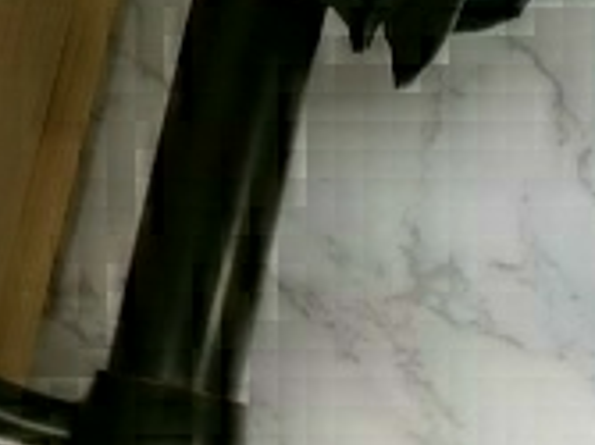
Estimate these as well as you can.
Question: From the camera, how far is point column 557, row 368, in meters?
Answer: 0.247 meters or so.

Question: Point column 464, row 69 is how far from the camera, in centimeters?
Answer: About 25.9 centimeters.

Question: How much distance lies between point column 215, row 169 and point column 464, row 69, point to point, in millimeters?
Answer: Roughly 120 millimeters.

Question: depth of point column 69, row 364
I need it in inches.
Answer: Point column 69, row 364 sits about 9.8 inches away.

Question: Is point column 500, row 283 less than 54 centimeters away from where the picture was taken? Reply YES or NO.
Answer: YES

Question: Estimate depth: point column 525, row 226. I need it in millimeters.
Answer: About 253 millimeters.

